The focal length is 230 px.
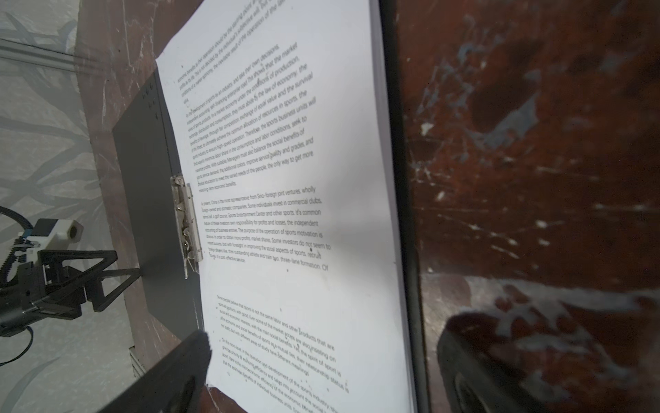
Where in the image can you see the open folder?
[143, 186]

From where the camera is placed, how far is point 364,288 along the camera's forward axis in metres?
0.113

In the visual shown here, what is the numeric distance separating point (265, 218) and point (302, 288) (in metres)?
0.049

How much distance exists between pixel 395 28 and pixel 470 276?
94mm

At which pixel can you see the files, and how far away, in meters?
[292,221], 0.138 meters

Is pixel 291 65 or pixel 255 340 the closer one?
pixel 291 65

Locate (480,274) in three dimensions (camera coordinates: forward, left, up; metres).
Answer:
(0.085, -0.058, -0.023)

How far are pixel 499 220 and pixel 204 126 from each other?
205 mm

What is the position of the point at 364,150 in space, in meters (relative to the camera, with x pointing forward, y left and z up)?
(0.103, -0.019, 0.024)

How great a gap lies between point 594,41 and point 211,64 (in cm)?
19.8

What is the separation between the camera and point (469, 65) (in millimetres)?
78

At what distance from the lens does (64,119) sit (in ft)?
1.955

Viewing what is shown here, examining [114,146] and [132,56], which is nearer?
[132,56]

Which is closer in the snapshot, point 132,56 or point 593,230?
point 593,230

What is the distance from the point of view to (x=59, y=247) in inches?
14.35

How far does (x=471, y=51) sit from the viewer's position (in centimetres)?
7.7

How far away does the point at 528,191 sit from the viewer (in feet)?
0.239

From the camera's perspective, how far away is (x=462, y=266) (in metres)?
0.088

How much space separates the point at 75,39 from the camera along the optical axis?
1.805ft
